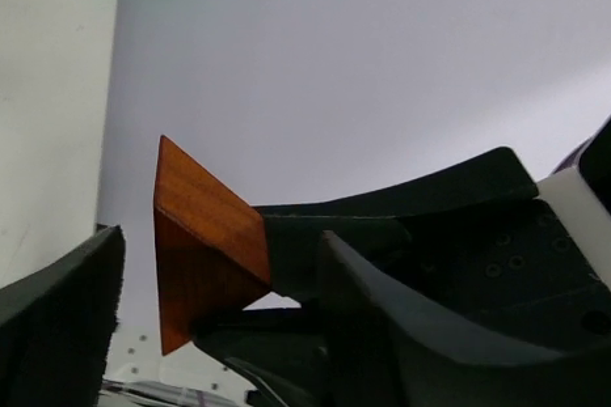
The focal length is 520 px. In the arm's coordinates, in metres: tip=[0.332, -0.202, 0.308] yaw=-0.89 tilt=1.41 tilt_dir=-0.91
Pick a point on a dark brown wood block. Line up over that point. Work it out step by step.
Dark brown wood block: at (210, 244)
Spot straight below the gripper: (216, 232)
Error right in the image ≈ -0.016 m
Error up in the image ≈ 0.020 m, after correcting for the viewing angle (in raw pixels, the point is below the landing spot)
Image right, in the arm's axes = (cos(yaw), sin(yaw)) = (cos(-0.89), sin(-0.89)) = (0.629, -0.777)
Image up, in the arm's axes = (-sin(yaw), cos(yaw)) = (0.777, 0.629)
Move = error right · image right + error up · image up = -0.016 · (0.629, -0.777) + 0.020 · (0.777, 0.629) = (0.005, 0.025) m
New position = tip + move = (0.332, -0.202) + (0.005, 0.025) = (0.337, -0.177) m
Distance to move = √(0.005² + 0.025²) = 0.025 m
Lined up already (within 0.02 m)? 0.025 ≥ 0.02, so no
